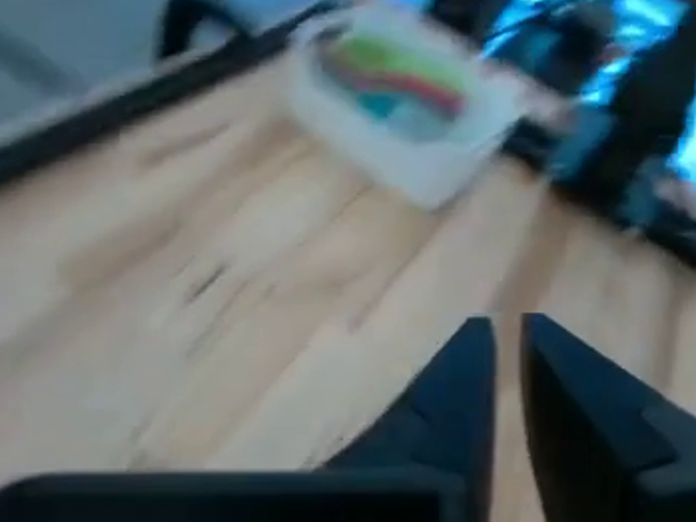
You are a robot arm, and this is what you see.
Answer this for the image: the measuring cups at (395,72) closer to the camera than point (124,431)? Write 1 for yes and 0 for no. 0
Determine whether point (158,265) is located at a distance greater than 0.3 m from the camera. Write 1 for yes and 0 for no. 1
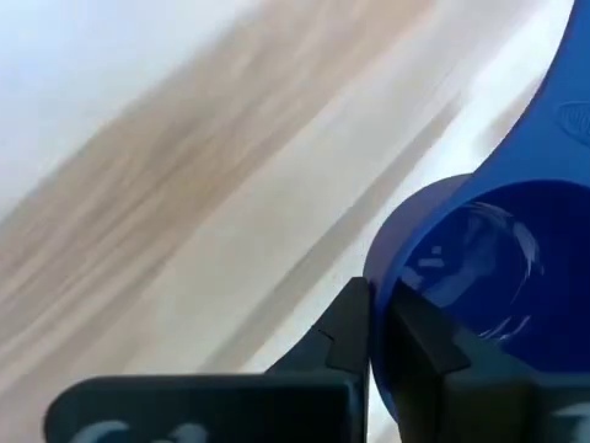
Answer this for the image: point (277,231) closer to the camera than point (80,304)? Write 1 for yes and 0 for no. 0
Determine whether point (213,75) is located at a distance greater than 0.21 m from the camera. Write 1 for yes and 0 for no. 0
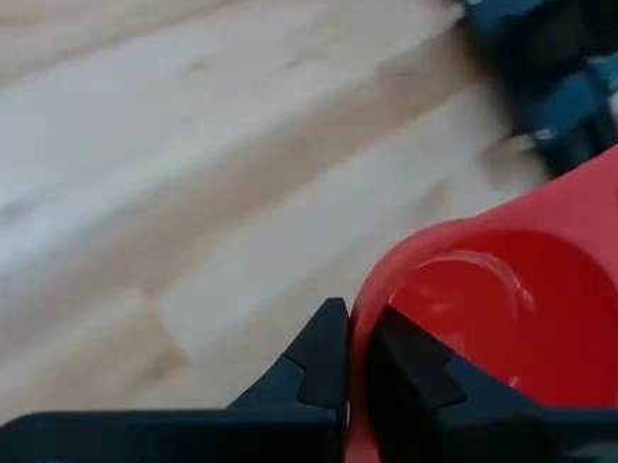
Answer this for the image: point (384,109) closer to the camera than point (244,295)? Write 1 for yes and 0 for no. 0
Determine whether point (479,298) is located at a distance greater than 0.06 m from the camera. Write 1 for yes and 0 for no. 1
